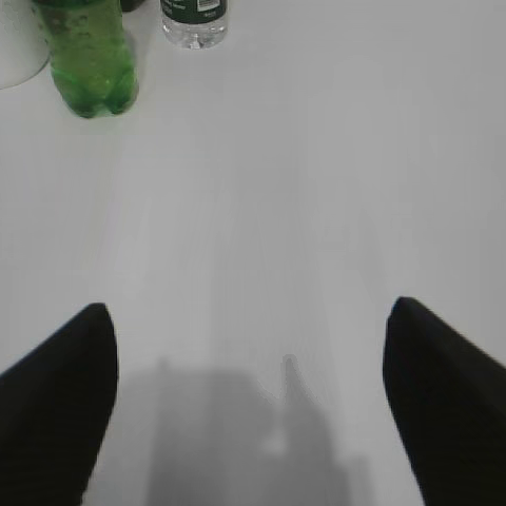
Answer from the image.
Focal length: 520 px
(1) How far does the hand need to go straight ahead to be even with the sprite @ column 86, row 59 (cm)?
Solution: 27.0 cm
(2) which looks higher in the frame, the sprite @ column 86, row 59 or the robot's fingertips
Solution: The sprite @ column 86, row 59
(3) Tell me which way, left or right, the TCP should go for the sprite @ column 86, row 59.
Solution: Left
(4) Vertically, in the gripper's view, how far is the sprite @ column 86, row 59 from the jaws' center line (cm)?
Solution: Up by 3.5 cm
